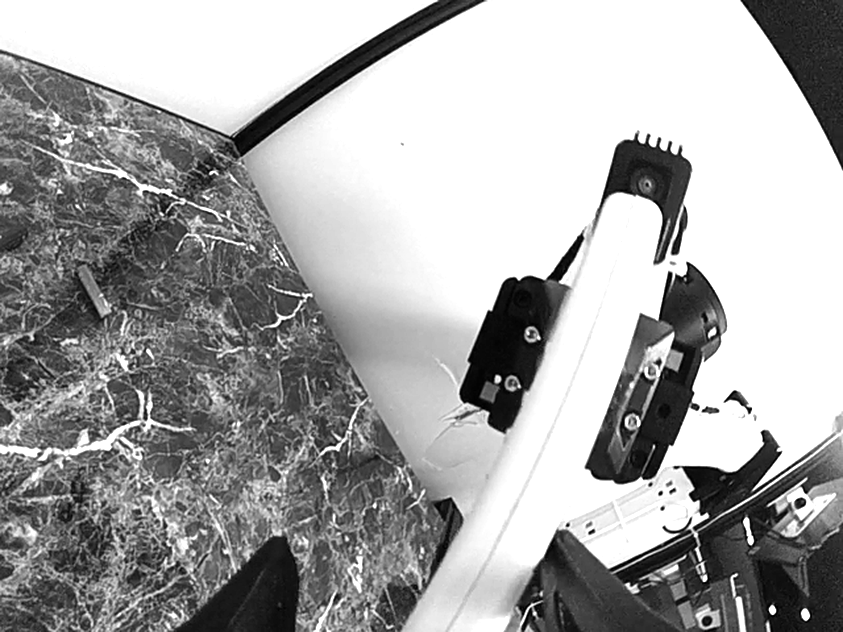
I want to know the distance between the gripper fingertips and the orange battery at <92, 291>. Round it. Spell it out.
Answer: thirty-one centimetres
